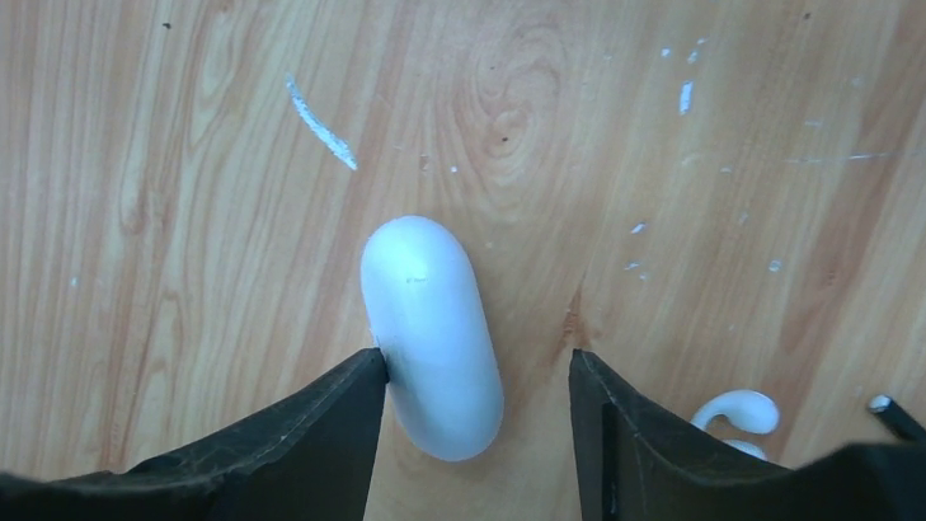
farther item, the white charging case vs the bench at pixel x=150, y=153 ... the bench
the white charging case major axis length ... 68 millimetres
the white charging case_width ... 29 millimetres
distance camera to the white earbud ... 155 millimetres
